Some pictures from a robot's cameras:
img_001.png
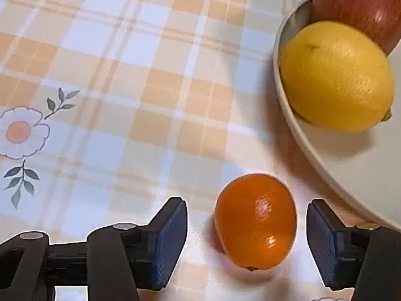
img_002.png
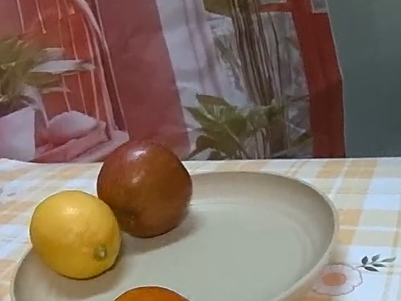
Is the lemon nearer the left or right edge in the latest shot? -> left
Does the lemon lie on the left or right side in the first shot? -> right
